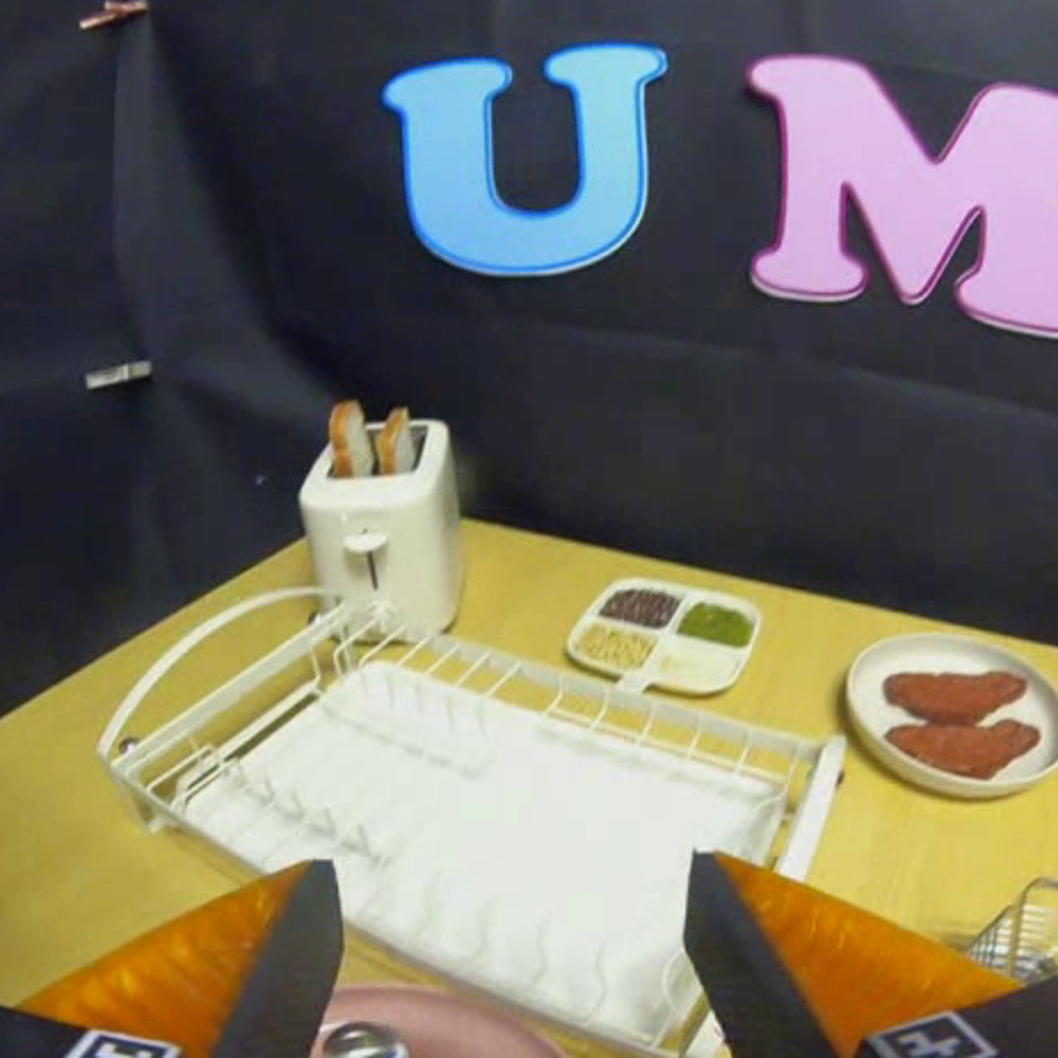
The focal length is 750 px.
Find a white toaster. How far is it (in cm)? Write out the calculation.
Position in the image: (378, 519)
Edges: (306, 541), (458, 523)
Apparent size = √((458 - 306)² + (541 - 523)²) = 153 px
Actual size ≈ 12.7 cm
Depth = focal length · actual size / apparent size = 750 · 12.7 / 153 = 62.3 cm
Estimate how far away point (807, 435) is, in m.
0.712
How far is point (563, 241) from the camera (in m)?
0.712
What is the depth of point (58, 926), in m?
0.353
